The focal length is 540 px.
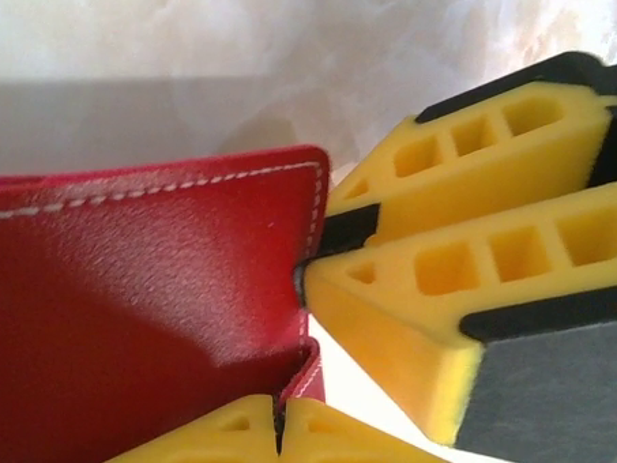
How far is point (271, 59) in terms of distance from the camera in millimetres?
112

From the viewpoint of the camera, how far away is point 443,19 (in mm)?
160

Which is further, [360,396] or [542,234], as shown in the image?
[360,396]

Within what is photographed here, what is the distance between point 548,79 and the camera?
0.114 meters

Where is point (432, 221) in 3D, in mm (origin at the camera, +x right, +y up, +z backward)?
(26, 2, -114)

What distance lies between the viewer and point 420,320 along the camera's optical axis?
86mm

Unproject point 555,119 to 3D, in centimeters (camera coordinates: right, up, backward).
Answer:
(4.9, 2.2, -10.9)

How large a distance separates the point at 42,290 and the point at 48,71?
0.034 m

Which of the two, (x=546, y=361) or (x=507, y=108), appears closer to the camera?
(x=546, y=361)

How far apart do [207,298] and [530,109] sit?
0.250ft

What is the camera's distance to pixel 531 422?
0.093 meters

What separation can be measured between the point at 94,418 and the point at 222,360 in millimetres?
24

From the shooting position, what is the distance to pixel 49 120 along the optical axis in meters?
0.080

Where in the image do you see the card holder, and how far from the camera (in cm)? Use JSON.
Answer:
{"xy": [81, 349], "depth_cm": 7.4}

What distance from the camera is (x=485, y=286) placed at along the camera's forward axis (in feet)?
0.280

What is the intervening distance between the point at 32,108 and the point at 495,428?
0.093 m

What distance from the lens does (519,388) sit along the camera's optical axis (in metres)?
0.086

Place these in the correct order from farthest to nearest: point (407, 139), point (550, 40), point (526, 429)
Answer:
point (550, 40)
point (407, 139)
point (526, 429)
